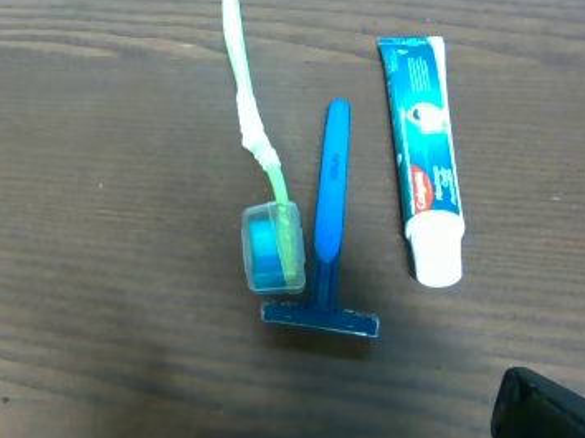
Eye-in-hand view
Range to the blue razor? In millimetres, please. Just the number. 195
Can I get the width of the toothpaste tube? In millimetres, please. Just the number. 22
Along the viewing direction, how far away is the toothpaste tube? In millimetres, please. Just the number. 256
